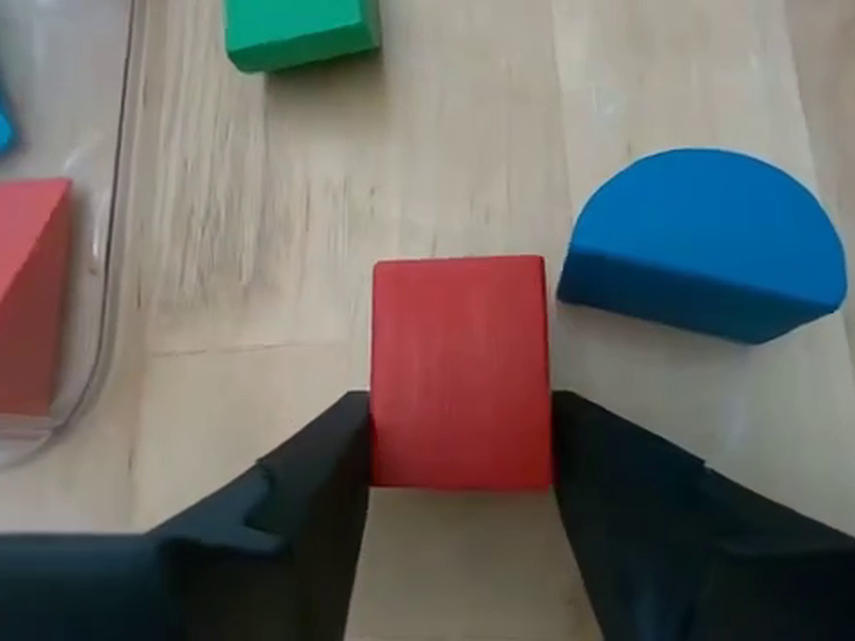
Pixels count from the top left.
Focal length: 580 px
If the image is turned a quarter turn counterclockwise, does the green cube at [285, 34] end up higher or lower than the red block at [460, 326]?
lower
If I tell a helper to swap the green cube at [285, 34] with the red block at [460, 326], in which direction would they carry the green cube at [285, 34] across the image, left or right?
right
